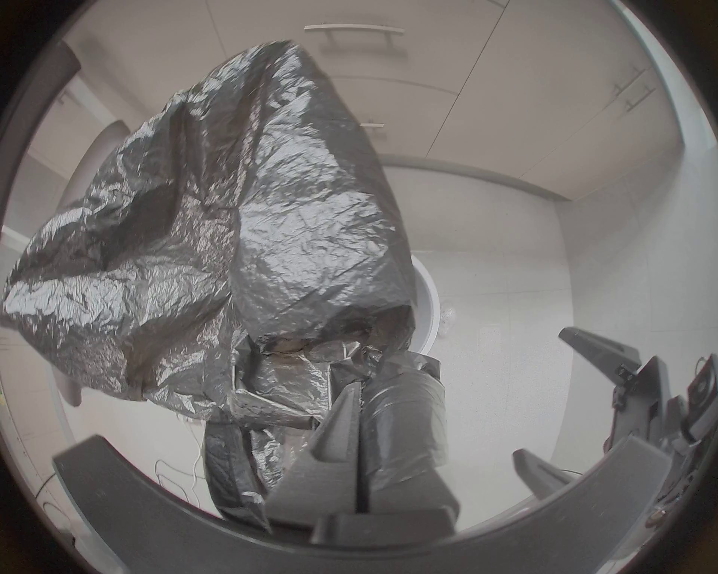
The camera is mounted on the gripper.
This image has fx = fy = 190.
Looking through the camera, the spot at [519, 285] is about 58 cm away.
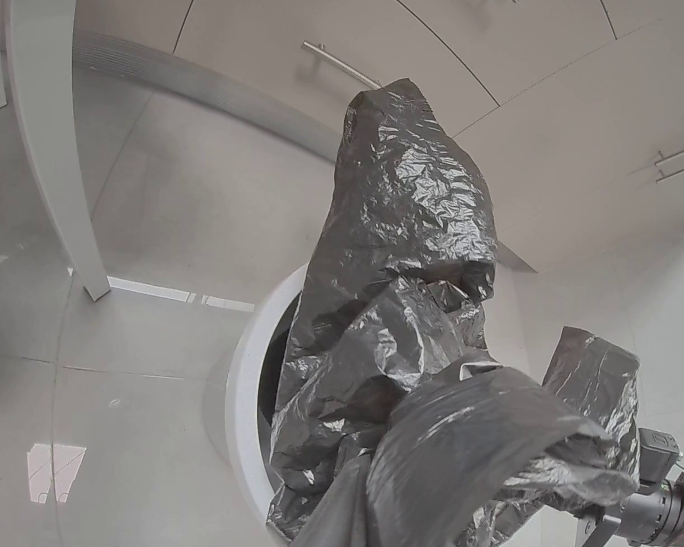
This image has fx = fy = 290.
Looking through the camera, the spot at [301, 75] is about 39 cm away.
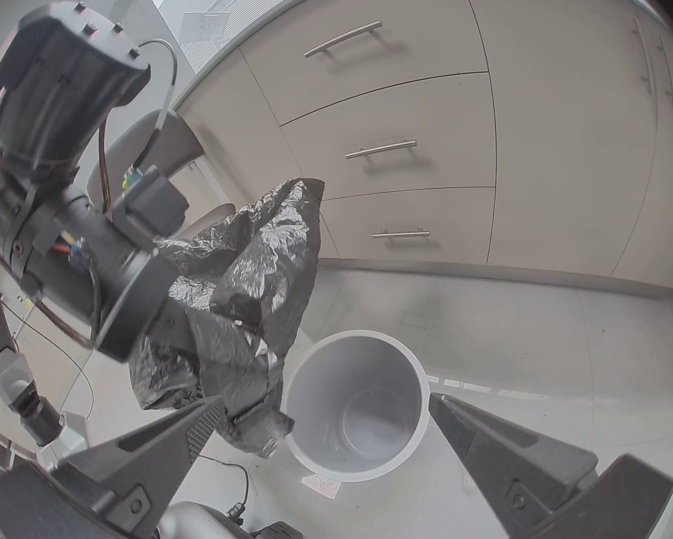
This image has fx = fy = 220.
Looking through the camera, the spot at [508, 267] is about 49 cm away.
